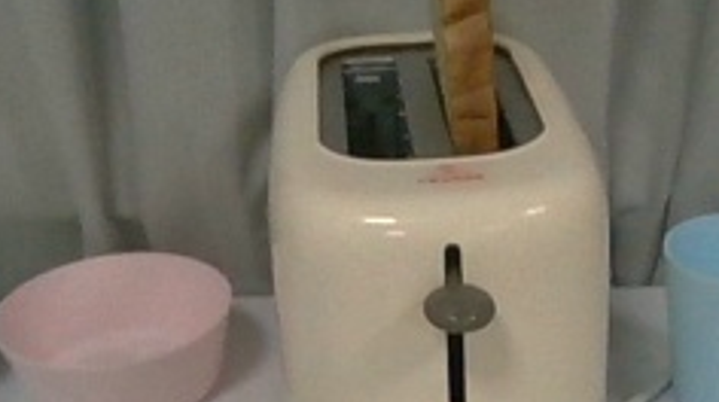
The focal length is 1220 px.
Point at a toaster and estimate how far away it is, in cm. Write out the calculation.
Position in the image: (437, 272)
Edge pixels: (278, 305), (606, 281)
Apparent size = √((606 - 278)² + (305 - 281)²) = 329 px
True size ≈ 12.4 cm
Depth = focal length · true size / apparent size = 1220 · 12.4 / 329 = 46.0 cm
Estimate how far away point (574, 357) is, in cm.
46.3
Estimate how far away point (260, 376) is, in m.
0.642
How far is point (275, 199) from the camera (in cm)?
46.2
